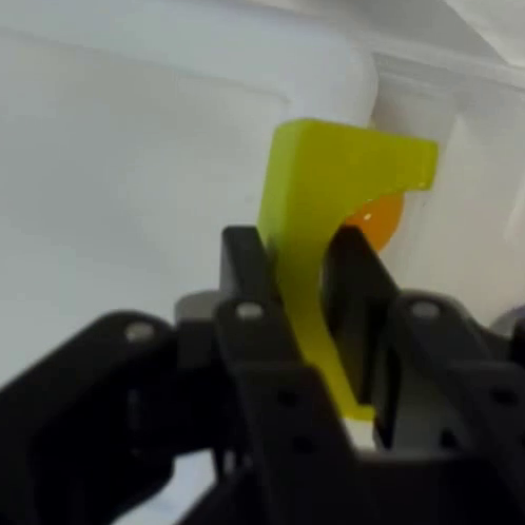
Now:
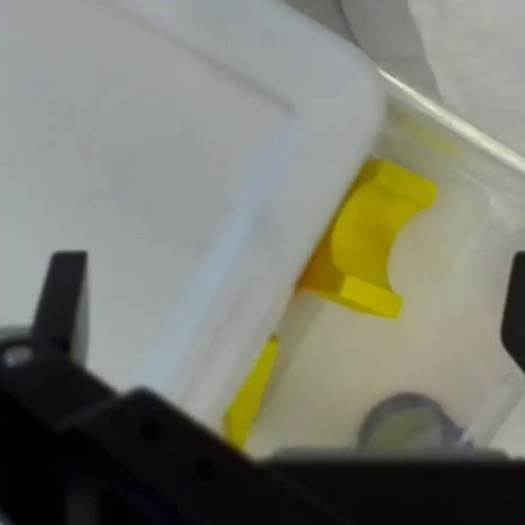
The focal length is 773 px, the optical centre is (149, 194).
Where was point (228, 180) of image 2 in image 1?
[247, 174]
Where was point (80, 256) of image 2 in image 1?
moved
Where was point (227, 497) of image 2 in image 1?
on the gripper
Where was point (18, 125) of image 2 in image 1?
[54, 171]
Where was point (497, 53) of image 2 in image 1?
out of view
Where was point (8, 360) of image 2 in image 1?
on the gripper
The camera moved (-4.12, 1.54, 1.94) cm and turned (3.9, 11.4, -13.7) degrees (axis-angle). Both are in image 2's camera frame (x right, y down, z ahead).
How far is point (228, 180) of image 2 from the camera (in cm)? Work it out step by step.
In image 1: (247, 174)
Lens distortion: small
With the camera's turn undone = (247, 174) rotated by (-3.9, -11.4, 13.7) degrees = (90, 232)
Disparity in x = 90 - 228 = -138 px
Pixels from centre = 90 - 149 = -59 px
Depth = (focal length × move right - pixels from centre × move ahead) / disparity = (773 × (-4.12) - (-59) × 1.94) / (-138) = (-3184.76 - (-114.46)) / (-138) = -3070.3 / (-138) = 22.2 cm
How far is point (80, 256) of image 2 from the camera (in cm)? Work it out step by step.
In image 1: it moved, so can't triangulate
Estimated depth ≈ 15.2 cm
